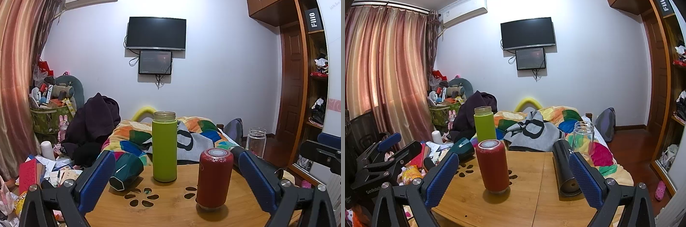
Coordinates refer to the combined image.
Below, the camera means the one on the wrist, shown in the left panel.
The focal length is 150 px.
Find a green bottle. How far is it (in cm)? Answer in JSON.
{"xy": [165, 146], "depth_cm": 34.5}
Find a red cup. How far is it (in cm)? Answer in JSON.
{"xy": [214, 179], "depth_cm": 22.2}
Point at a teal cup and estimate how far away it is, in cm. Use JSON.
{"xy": [127, 171], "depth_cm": 30.6}
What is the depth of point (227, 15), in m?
1.819
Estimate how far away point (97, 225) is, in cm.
17.6
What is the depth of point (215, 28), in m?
1.827
